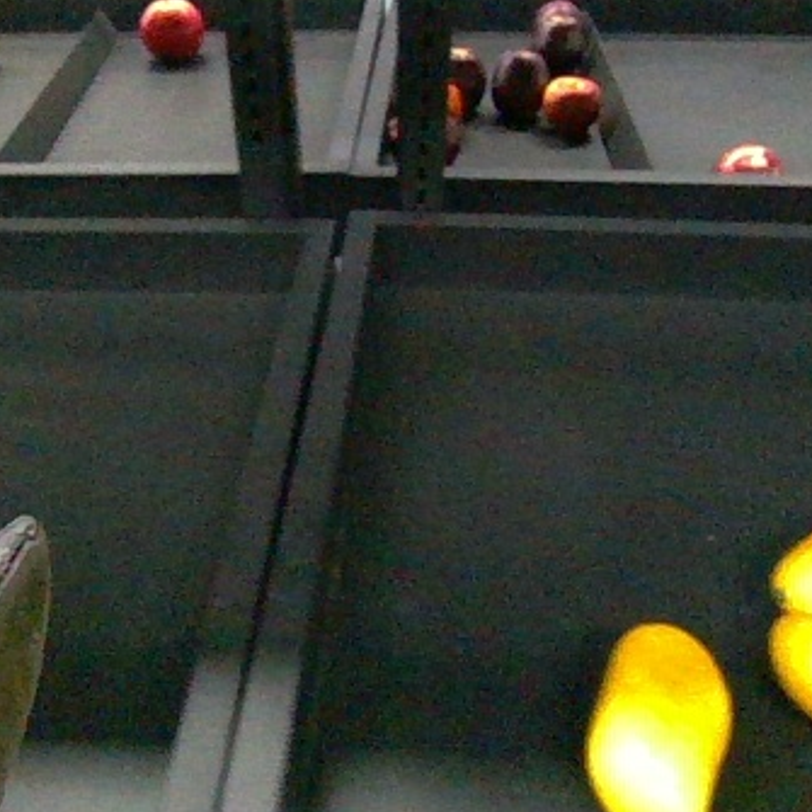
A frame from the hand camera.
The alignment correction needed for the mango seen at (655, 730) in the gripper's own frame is 128 mm right and 314 mm down.
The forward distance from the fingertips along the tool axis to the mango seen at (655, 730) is 224 mm.
